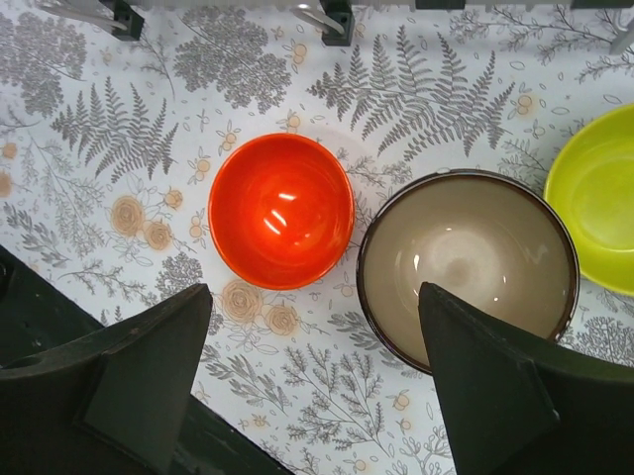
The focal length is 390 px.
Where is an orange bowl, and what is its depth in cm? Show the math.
Pixel: (280, 197)
Endpoints: (281, 134), (281, 289)
Size in pixels = 289 − 134 = 155 px
Real size ≈ 10.9 cm
Depth = focal length × real size / size in pixels = 390 × 10.9 / 155 = 27.4 cm
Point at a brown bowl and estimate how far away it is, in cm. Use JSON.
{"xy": [468, 232], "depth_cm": 24.7}
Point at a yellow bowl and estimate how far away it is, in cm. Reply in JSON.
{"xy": [588, 192], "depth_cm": 26.0}
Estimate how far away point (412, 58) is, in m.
0.301
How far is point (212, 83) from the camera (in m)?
0.351
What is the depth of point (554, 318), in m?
0.198
